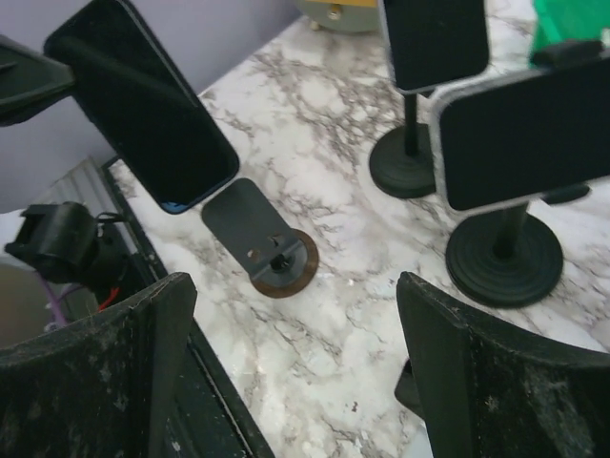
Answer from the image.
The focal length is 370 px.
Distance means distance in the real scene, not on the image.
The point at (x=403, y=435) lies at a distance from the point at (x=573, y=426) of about 0.34 meters.
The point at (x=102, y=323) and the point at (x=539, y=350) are 0.10 meters apart.
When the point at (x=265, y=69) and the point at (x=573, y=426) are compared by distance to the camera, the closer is the point at (x=573, y=426).
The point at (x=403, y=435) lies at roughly 0.35 meters from the camera.
